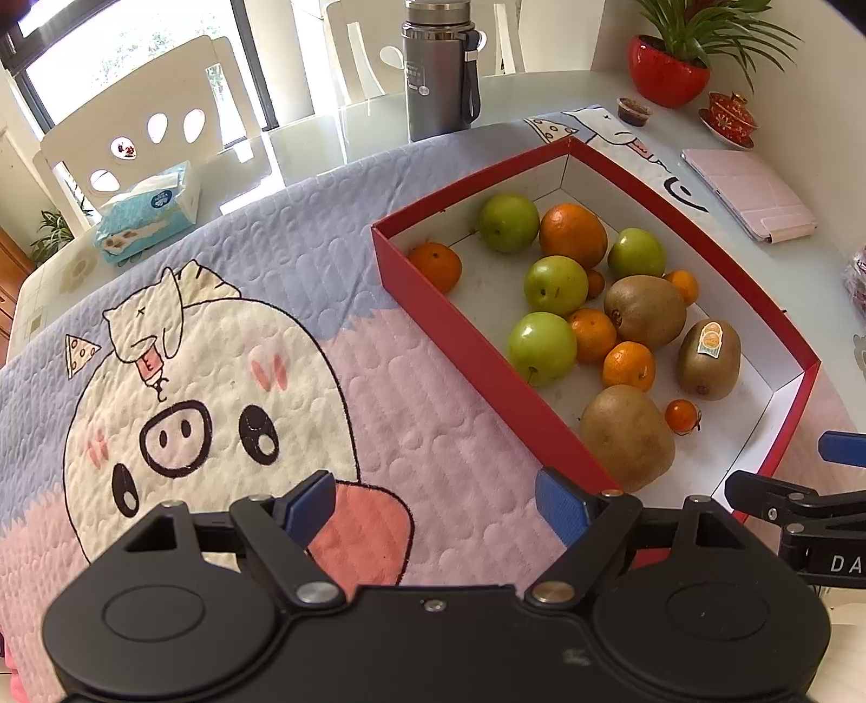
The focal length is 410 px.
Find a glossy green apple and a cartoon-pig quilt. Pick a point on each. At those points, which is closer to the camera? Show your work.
Glossy green apple: at (542, 345), depth ≈ 24.5 cm
Cartoon-pig quilt: at (254, 357), depth ≈ 28.7 cm
Comparison: 24.5 < 28.7
Closer: glossy green apple
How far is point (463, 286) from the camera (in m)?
0.309
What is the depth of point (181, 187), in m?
0.350
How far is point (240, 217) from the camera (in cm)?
33.8
